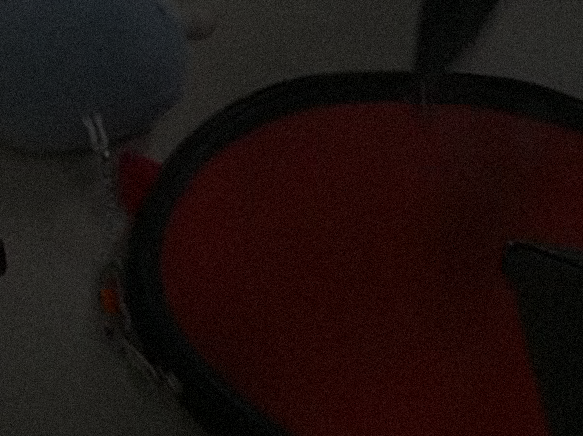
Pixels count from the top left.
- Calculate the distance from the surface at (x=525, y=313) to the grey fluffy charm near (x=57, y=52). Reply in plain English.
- A straight line from the surface at (x=525, y=313) to the grey fluffy charm near (x=57, y=52) would be 18 cm long.
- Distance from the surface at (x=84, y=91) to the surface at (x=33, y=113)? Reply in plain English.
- distance from the surface at (x=33, y=113) to the surface at (x=84, y=91) is roughly 2 cm
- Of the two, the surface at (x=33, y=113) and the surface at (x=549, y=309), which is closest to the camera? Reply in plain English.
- For the surface at (x=33, y=113) versus the surface at (x=549, y=309), closer to the camera is the surface at (x=549, y=309).
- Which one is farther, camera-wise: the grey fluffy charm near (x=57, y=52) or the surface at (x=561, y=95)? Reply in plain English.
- Of the two, the grey fluffy charm near (x=57, y=52) and the surface at (x=561, y=95), the farther is the surface at (x=561, y=95).
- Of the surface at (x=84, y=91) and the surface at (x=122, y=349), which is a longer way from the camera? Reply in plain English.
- Seen from the camera, of the surface at (x=84, y=91) and the surface at (x=122, y=349) the further one is the surface at (x=84, y=91).
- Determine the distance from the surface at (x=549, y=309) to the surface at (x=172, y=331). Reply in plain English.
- A straight line from the surface at (x=549, y=309) to the surface at (x=172, y=331) would be 12 cm long.
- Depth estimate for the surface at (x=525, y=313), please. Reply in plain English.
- Along the camera's viewing axis, the surface at (x=525, y=313) is 10 cm out.
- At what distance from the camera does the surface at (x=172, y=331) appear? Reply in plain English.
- From the lens, the surface at (x=172, y=331) is about 20 cm away.
